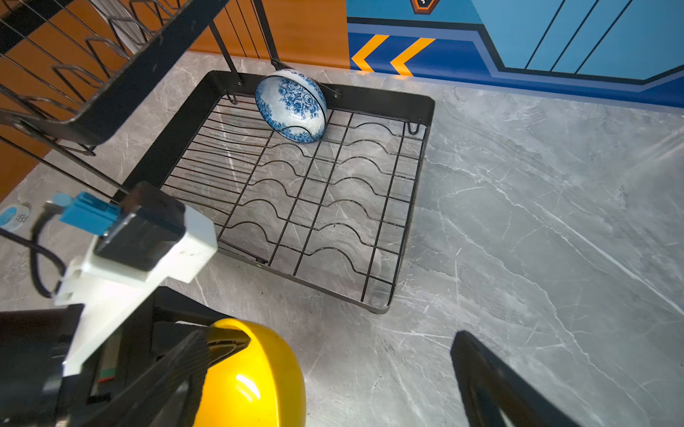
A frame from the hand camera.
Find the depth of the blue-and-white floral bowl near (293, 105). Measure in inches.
16.2 inches.
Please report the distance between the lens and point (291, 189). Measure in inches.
15.3 inches.
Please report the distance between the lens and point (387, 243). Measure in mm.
331 millimeters.
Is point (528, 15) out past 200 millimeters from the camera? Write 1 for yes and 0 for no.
1
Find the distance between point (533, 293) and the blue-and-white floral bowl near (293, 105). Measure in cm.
42.2 centimeters.
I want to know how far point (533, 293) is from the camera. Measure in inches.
11.2 inches.
